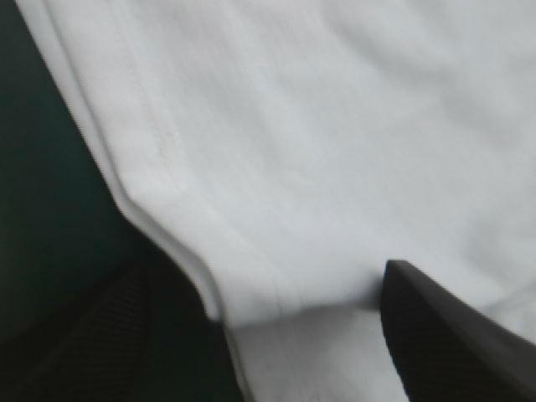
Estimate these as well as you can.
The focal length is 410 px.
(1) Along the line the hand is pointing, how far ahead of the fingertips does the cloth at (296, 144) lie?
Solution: 2.3 cm.
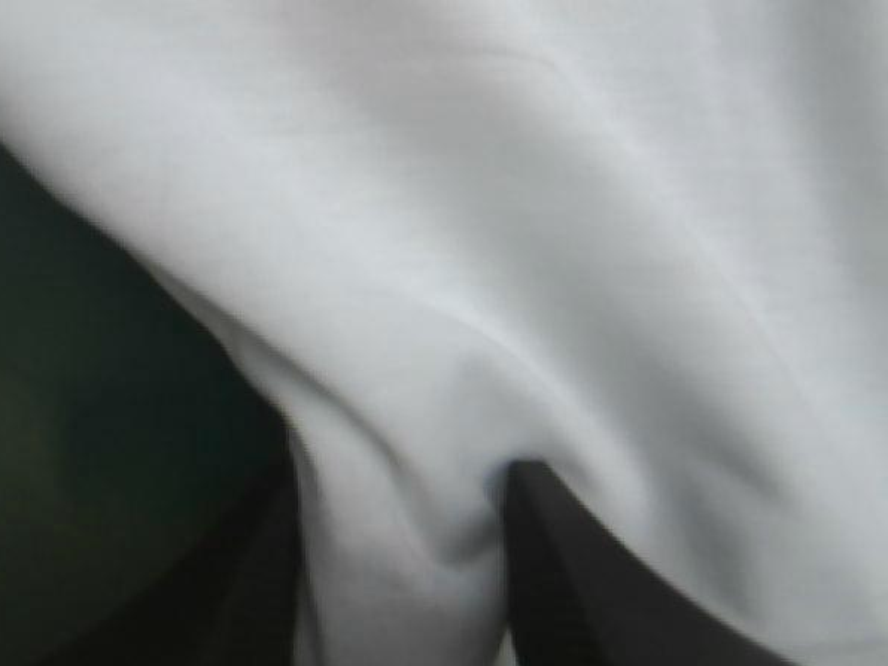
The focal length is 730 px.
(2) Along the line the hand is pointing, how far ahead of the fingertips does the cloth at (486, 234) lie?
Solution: 1.4 cm.
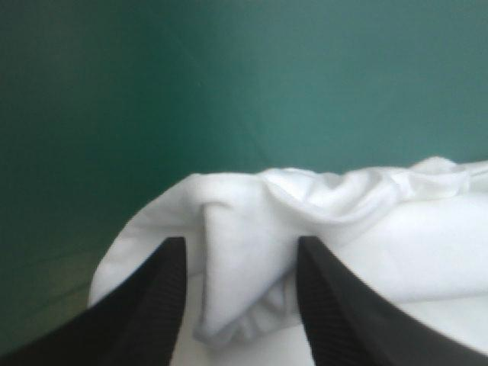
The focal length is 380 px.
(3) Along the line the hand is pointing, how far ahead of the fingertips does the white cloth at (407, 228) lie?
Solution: 2.3 cm.
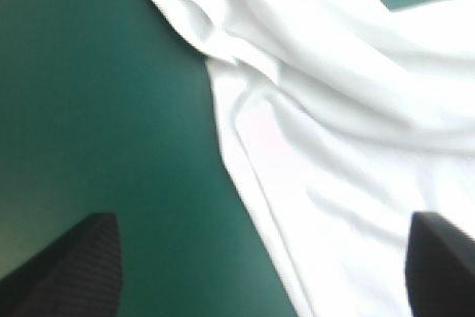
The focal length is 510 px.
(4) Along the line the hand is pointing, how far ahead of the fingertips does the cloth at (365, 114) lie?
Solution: 18.2 cm.
